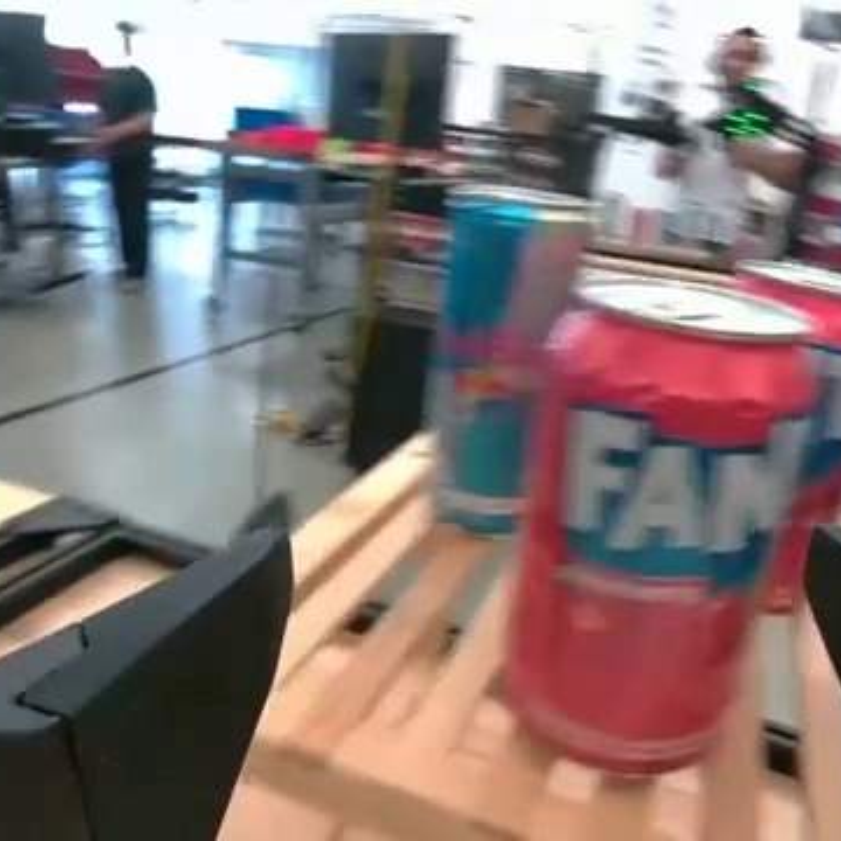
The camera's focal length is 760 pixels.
Q1. How far does the hand need to go straight ahead to be even with the can lid at 687,307? In millimeters, please.
A1. 83

Q2. Tell me how to nudge the arm so it's aiming right at the can lid at 687,307. In millimeters, please.
A2. right 37 and up 19

Q3. What's the approach distance from the fingertips to the red can at 671,428? In millimeters, please.
A3. 58

Q4. Left or right: where is the red can at 671,428 relative to the jaws?
A4. right

